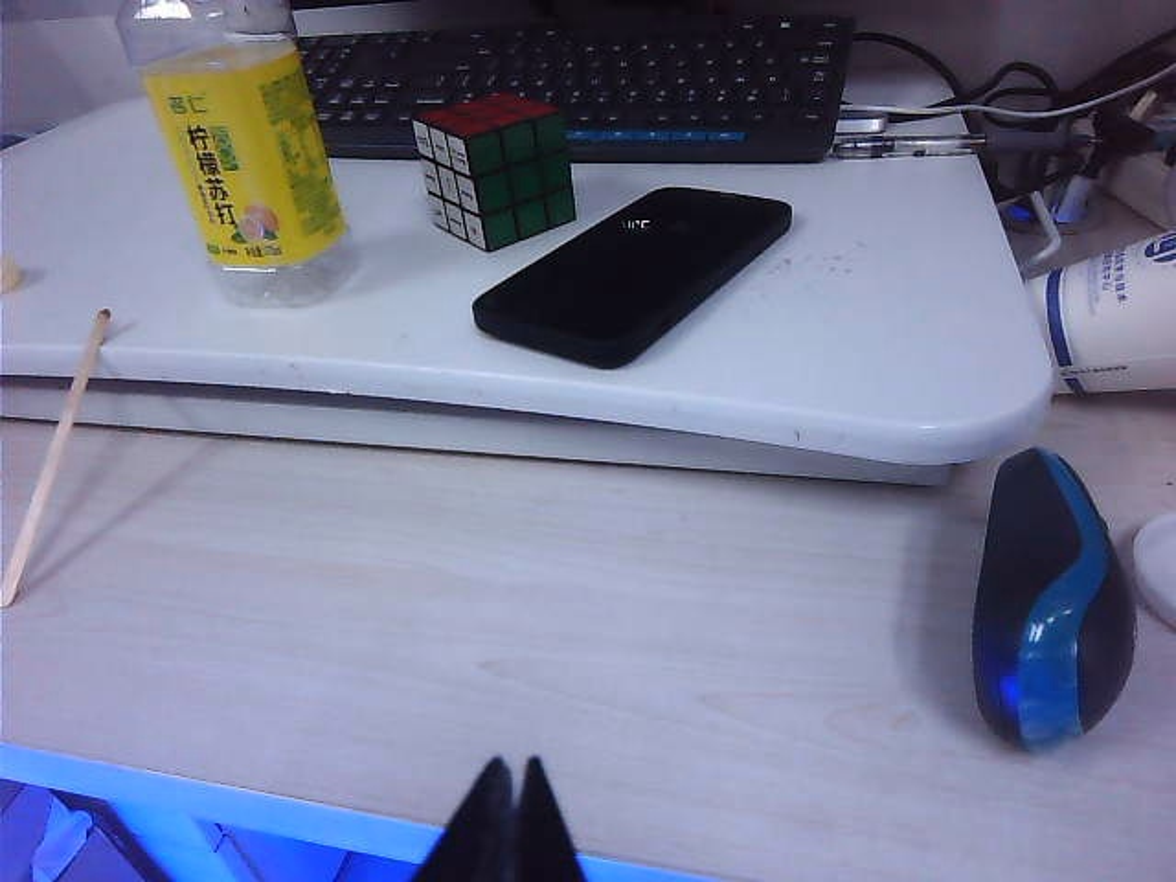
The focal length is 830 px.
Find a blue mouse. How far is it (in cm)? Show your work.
Location: (1046, 598)
Endpoints: (1044, 748), (1067, 464)
Apparent size = √((1067 − 1044)² + (748 − 464)²) = 285 px
Real size ≈ 8.4 cm
Distance = focal length × real size ÷ apparent size = 830 × 8.4 ÷ 285 = 24.5 cm
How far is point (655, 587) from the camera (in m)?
0.31
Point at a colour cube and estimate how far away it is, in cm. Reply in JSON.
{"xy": [491, 171], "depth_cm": 41.3}
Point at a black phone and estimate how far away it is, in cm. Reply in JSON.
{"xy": [634, 271], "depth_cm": 37.4}
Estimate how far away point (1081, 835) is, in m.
0.23
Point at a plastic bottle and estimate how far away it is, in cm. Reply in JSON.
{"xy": [237, 147], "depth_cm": 35.5}
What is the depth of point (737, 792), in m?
0.24
